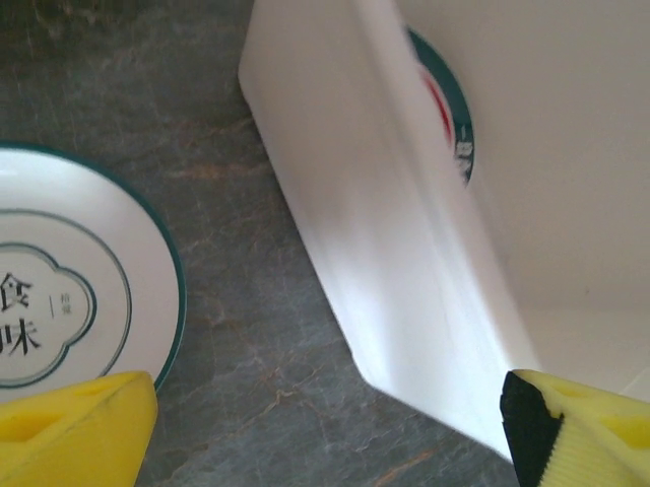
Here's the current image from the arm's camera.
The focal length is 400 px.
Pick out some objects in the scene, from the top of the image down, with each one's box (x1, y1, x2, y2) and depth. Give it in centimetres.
- white plastic bin: [240, 0, 650, 457], 28.1 cm
- white plate: [0, 143, 186, 402], 23.5 cm

